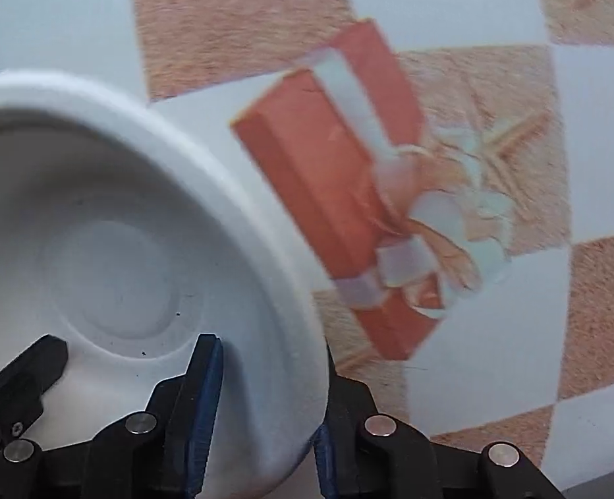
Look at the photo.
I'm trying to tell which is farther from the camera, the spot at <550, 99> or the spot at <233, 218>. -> The spot at <550, 99>.
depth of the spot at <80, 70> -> 0.108 m.
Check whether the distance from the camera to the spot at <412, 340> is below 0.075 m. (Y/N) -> N.
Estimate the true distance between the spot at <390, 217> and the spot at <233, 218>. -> 0.059 m.
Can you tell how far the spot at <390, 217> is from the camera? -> 0.121 m.
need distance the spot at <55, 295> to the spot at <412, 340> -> 0.130 m.
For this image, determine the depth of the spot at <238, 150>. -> 0.117 m.
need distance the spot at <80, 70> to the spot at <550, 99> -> 0.152 m.
